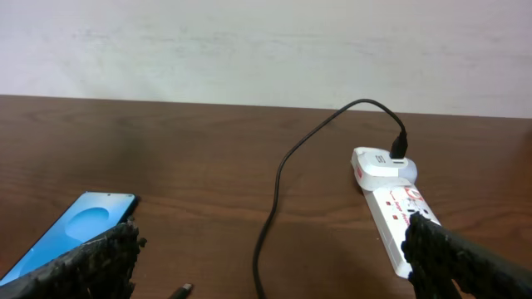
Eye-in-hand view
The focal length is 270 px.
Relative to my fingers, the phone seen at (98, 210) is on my left.
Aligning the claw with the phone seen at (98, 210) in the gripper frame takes 197 millimetres left and 128 millimetres down.
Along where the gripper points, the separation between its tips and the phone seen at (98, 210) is 185 millimetres.
